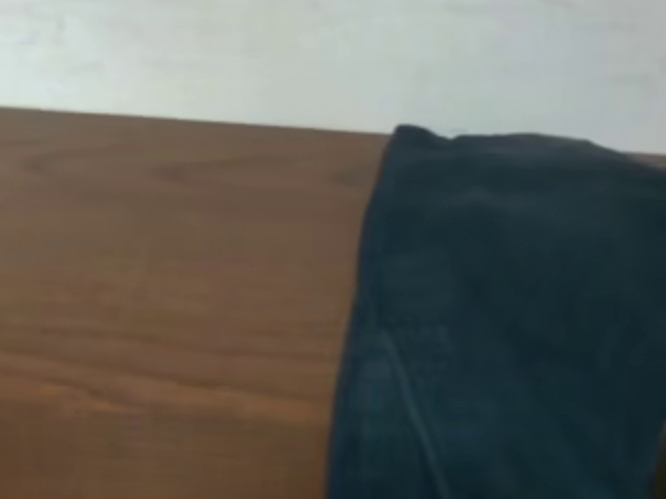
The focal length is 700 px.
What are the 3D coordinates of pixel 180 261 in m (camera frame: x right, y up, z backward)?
(-0.095, -0.007, -0.430)

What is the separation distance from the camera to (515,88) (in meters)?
0.589

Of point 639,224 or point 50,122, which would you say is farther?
point 50,122

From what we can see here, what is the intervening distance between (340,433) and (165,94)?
38.8cm

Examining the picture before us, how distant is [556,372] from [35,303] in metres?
0.281

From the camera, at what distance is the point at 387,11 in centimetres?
55.9

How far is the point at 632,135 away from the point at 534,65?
112mm

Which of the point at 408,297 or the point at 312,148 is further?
the point at 312,148

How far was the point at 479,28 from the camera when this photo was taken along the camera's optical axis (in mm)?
564

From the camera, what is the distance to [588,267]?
406 mm

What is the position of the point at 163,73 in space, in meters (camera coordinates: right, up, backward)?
(-0.148, 0.153, -0.591)

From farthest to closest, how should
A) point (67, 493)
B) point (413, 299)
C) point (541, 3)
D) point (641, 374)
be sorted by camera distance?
point (541, 3) > point (413, 299) > point (641, 374) > point (67, 493)

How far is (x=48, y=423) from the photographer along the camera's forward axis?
1.028 feet

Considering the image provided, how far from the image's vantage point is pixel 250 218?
47.8 cm

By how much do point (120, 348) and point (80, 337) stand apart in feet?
0.078

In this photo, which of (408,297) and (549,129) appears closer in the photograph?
(408,297)

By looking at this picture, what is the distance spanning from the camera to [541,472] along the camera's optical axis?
300mm

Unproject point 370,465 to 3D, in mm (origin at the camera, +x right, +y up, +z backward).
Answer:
(16, -94, -305)

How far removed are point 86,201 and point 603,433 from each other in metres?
0.357

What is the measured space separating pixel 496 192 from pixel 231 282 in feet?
0.639

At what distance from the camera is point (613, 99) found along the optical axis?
1.940ft

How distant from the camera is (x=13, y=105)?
2.002 feet

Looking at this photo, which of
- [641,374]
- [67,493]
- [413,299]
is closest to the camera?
[67,493]
